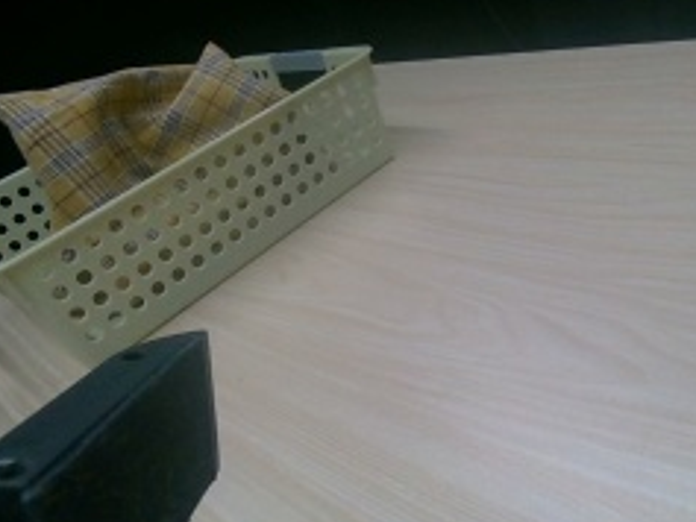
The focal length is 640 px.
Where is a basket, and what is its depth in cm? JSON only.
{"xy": [104, 277], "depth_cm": 36.7}
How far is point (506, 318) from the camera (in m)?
0.301
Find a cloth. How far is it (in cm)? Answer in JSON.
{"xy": [104, 127], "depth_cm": 39.2}
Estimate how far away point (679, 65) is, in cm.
47.4
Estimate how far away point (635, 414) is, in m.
0.234
